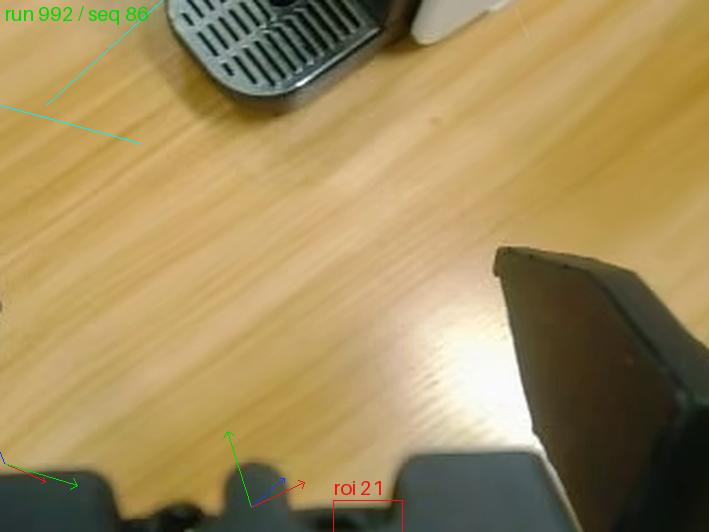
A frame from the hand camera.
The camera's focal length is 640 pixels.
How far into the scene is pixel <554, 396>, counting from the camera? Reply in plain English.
The distance from the camera to pixel <554, 396> is 109 mm.
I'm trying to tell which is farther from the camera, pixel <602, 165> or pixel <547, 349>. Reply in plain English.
For pixel <602, 165> versus pixel <547, 349>, the deeper object is pixel <602, 165>.
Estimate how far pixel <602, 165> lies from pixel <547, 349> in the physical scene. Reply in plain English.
The distance separating pixel <547, 349> and pixel <602, 165> is roughly 247 mm.
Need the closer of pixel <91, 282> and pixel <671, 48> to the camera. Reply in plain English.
Comparing pixel <91, 282> and pixel <671, 48>, the smaller distance from the camera belongs to pixel <91, 282>.
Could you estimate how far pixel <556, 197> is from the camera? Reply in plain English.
The distance between the camera and pixel <556, 197> comes out to 328 mm.
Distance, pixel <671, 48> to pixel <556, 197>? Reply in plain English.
In the real scene, pixel <671, 48> and pixel <556, 197> are separated by 101 mm, point to point.
